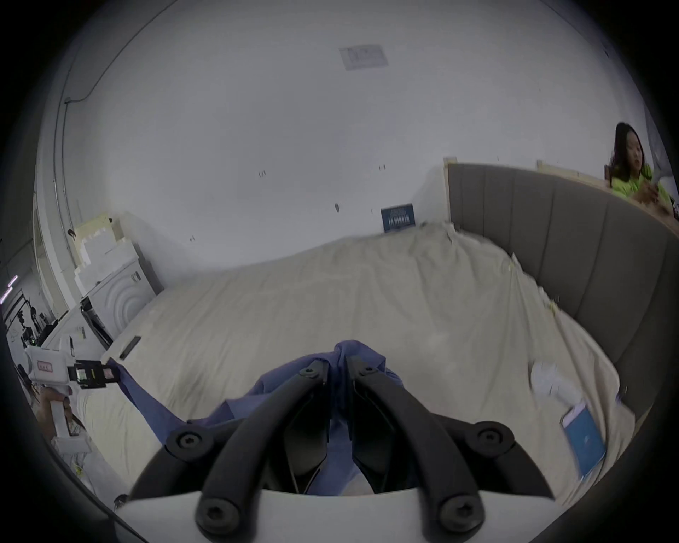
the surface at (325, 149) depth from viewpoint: 35 in
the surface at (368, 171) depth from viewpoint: 37 in
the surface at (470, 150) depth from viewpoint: 33 in
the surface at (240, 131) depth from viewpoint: 32 in
